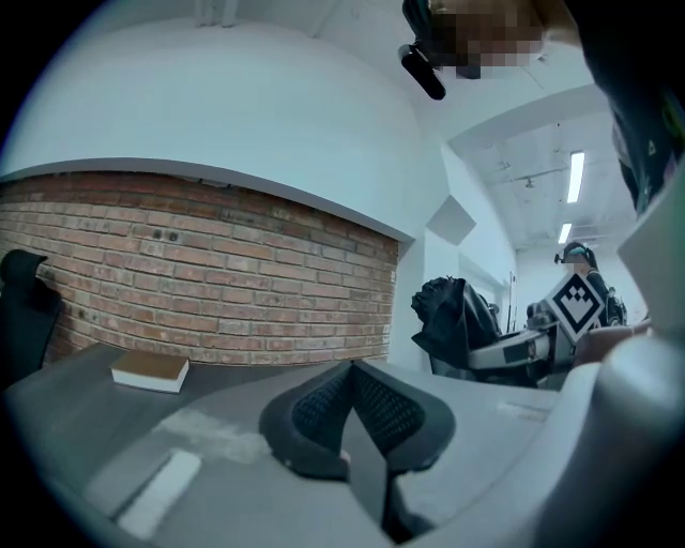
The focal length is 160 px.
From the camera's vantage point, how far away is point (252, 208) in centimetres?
55.4

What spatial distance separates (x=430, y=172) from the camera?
0.766m

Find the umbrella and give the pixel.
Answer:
[450,317]

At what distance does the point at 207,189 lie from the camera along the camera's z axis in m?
0.461

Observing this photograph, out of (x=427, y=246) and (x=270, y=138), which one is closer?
(x=270, y=138)

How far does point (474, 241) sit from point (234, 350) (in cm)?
199.3

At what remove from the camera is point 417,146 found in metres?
0.841

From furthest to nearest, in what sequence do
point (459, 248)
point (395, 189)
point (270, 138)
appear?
1. point (459, 248)
2. point (395, 189)
3. point (270, 138)

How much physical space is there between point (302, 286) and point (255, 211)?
1.178 ft

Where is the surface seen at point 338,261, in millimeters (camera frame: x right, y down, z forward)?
(-34, -75, 742)

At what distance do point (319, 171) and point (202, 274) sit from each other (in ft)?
1.888

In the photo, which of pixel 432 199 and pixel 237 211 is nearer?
pixel 237 211

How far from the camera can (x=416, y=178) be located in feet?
2.780

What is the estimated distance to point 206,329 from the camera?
457 millimetres

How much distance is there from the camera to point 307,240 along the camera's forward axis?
2.199 ft

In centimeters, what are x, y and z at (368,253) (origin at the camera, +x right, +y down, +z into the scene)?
(11.8, -13.0, 83.1)

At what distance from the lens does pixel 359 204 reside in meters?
0.637

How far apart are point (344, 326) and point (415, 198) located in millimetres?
820
